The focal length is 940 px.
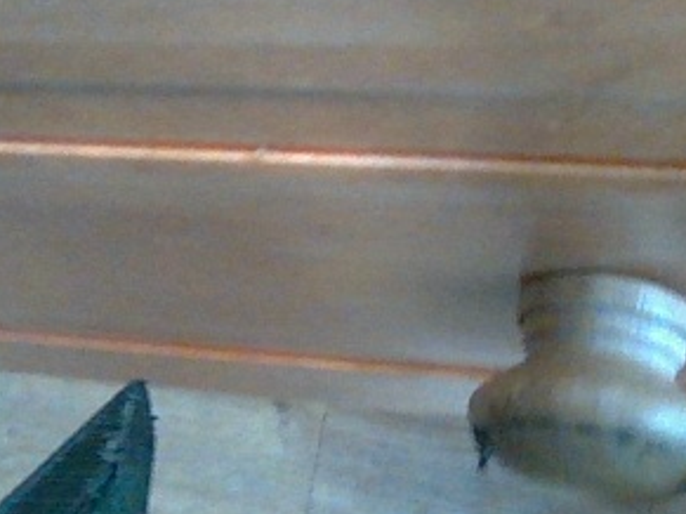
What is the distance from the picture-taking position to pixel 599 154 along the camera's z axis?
0.078m

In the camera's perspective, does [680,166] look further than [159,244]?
No

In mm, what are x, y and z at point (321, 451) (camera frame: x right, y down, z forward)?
(-10, 89, 440)

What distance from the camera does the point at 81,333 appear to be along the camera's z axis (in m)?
0.144

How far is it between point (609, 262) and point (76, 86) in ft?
0.171

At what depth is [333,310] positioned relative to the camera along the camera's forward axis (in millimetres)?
116

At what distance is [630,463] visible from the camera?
0.088 m

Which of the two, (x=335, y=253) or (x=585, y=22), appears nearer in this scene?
(x=585, y=22)

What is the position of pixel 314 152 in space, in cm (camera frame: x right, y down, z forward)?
(-0.3, -0.9, 8.2)

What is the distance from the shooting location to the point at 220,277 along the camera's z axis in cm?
10.9

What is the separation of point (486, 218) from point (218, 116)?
0.027 m

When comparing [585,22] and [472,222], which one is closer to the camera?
[585,22]

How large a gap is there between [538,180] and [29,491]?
0.051 meters

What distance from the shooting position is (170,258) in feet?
0.344

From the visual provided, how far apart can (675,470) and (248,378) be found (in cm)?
8.2

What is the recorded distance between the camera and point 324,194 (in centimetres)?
8.7

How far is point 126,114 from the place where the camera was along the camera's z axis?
0.082 metres

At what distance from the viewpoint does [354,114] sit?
0.078 meters

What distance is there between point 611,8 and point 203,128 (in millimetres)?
36

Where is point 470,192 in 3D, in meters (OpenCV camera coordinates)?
(0.011, -0.006, 0.085)
